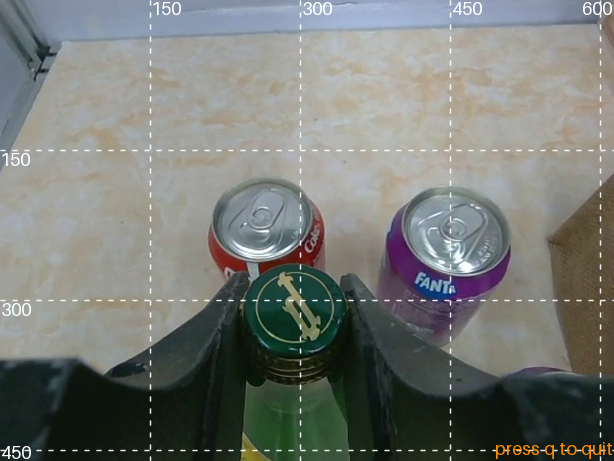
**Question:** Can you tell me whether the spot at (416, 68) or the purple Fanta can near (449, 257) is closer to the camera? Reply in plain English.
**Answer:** The purple Fanta can near (449, 257) is nearer the lens.

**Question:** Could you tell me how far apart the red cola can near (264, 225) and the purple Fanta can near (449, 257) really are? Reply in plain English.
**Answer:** The distance is about 9.5 cm.

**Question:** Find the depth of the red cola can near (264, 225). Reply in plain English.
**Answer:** Maybe 23.3 cm.

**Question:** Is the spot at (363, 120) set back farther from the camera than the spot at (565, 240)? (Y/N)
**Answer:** Y.

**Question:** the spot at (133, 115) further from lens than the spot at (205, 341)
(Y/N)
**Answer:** Y.

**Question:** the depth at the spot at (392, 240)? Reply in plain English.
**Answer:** Roughly 23.8 cm from the viewpoint.

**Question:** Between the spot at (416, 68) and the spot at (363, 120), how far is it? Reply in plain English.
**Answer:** Somewhere around 9.2 cm.

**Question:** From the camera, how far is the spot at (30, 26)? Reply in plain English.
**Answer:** Estimated at 52.1 cm.

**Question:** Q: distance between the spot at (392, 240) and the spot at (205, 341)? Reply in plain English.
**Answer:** approx 16.5 cm

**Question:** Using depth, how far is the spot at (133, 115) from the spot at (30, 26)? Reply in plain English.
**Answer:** 22.0 cm

